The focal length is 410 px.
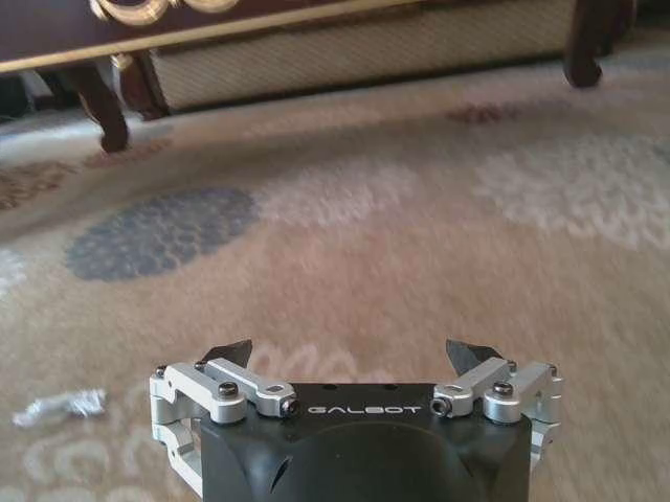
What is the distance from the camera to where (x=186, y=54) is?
1623 millimetres

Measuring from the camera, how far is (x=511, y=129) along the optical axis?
986mm

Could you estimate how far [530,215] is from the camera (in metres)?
0.627

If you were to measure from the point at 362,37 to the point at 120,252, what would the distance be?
126.6 centimetres

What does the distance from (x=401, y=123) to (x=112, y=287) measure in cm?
87.3

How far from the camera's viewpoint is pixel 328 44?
1.578 meters

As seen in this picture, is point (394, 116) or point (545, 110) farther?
point (394, 116)

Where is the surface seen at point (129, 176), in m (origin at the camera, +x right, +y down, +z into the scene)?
(-0.565, -0.219, 1.145)

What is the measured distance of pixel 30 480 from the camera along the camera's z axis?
1.201 feet

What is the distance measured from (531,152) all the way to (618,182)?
19.9 cm

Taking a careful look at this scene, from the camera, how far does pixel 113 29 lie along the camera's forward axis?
0.572 meters

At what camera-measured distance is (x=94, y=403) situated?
417mm

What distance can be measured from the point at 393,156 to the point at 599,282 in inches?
22.16

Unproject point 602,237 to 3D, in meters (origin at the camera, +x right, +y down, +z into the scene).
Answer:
(0.369, -0.022, 0.549)

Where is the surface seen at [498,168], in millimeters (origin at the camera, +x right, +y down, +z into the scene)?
(328, -166, 793)

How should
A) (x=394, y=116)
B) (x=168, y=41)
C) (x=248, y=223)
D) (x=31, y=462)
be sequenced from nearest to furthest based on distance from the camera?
(x=31, y=462) < (x=168, y=41) < (x=248, y=223) < (x=394, y=116)

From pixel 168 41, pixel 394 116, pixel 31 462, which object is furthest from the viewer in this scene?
pixel 394 116

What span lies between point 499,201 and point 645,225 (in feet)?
0.661

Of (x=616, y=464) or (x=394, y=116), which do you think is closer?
(x=616, y=464)

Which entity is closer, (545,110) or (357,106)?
(545,110)

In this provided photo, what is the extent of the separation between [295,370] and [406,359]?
0.116m

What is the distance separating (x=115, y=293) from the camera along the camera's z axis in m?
0.618

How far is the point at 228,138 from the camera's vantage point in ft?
4.366
